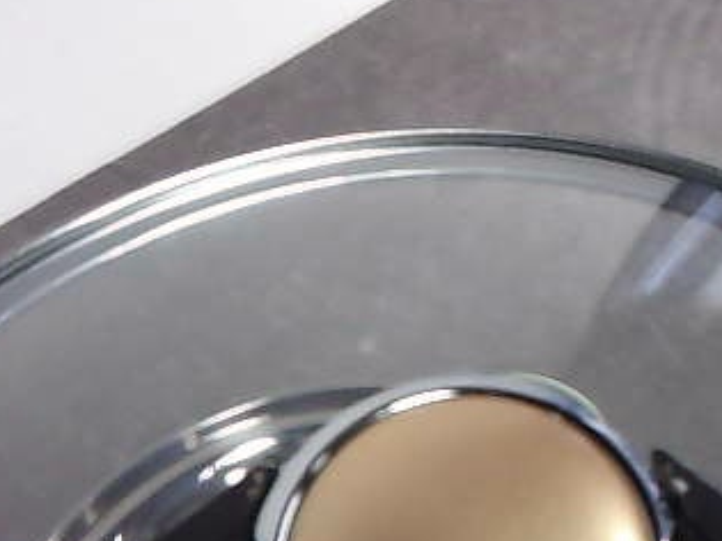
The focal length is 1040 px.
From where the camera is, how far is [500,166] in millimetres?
258

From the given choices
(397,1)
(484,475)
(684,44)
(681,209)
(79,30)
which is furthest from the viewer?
(397,1)

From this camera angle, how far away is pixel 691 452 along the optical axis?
0.26 metres

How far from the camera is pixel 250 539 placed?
0.359 feet

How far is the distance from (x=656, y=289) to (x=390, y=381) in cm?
7.3

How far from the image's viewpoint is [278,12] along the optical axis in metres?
0.86

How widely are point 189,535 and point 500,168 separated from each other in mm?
168

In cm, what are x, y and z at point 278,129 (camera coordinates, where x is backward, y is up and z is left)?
(-81.2, 10.9, 6.3)

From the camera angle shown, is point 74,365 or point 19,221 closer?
point 74,365

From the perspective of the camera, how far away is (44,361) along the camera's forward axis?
0.23 meters

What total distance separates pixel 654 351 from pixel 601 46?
0.63m

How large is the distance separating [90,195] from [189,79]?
123 mm

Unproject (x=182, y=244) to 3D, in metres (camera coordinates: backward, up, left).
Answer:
(-0.238, 0.006, 0.040)

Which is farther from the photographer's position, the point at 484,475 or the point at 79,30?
the point at 79,30

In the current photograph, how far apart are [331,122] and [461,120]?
101 mm

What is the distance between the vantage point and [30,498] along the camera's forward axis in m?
0.24

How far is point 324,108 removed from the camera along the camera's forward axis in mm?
823

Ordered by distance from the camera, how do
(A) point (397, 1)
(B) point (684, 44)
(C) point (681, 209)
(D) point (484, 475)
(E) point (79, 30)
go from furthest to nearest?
(A) point (397, 1) → (B) point (684, 44) → (E) point (79, 30) → (C) point (681, 209) → (D) point (484, 475)

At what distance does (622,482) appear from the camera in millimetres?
103

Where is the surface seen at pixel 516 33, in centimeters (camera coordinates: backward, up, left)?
(-87.7, 20.2, -13.2)

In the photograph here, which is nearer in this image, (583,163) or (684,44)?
(583,163)

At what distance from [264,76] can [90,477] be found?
0.66 metres

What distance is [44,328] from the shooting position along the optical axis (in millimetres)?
228
